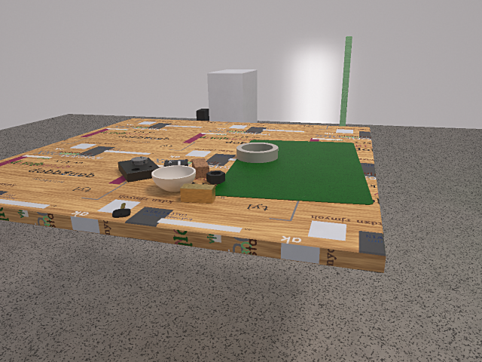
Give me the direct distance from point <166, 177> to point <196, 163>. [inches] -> 3
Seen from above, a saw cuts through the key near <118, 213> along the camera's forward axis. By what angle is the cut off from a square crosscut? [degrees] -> 79
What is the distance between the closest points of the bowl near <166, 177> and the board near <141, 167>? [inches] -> 2
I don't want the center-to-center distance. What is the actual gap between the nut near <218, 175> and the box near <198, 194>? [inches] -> 3
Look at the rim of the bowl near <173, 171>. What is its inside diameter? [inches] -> 3
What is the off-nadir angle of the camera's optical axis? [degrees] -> 70
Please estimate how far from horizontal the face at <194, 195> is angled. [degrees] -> 90
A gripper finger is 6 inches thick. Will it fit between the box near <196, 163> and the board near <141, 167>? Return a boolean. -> false
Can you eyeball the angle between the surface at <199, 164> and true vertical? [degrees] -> 88
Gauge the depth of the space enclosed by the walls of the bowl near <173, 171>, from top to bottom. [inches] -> 1
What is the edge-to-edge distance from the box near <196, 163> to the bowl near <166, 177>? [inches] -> 1
